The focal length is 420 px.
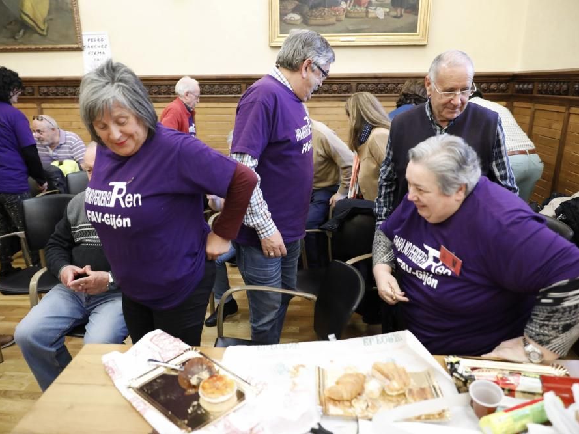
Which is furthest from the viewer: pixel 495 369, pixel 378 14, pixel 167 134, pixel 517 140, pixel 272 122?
pixel 378 14

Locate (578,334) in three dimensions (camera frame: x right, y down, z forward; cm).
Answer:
(86, 35, 128)

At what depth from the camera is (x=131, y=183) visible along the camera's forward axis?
4.39ft

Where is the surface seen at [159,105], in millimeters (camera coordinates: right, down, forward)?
(-1592, -1360, 5155)

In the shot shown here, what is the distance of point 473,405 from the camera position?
1092mm

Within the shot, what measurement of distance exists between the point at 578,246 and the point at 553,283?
1498 millimetres

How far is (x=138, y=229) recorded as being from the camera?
1.35 meters

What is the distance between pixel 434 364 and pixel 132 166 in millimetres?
1098

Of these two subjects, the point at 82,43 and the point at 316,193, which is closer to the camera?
the point at 316,193

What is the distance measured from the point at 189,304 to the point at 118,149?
23.5 inches

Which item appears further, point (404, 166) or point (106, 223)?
point (404, 166)

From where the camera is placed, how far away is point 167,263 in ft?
4.71

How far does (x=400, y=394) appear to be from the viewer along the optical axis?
1.14 metres

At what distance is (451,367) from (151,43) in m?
4.92

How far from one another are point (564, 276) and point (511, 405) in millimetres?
409

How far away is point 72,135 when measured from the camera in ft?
14.0

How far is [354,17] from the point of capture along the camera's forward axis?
15.2 feet

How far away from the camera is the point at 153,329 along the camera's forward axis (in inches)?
64.6

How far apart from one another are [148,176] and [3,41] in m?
5.04

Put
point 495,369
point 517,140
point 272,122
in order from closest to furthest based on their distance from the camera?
point 495,369 < point 272,122 < point 517,140

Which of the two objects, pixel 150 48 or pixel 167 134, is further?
pixel 150 48

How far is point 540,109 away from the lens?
411 centimetres

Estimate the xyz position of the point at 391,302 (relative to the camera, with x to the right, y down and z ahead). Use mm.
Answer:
(386, 327, 1627)
